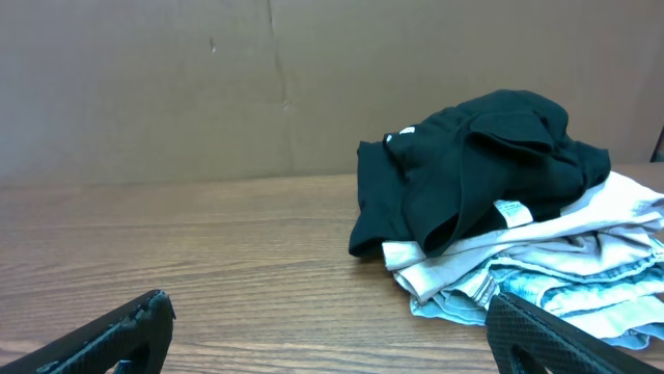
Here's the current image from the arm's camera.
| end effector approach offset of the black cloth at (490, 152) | 21 centimeters |
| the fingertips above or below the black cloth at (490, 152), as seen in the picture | Below |
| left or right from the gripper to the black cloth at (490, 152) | Right |
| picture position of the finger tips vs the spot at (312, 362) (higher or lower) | Higher |
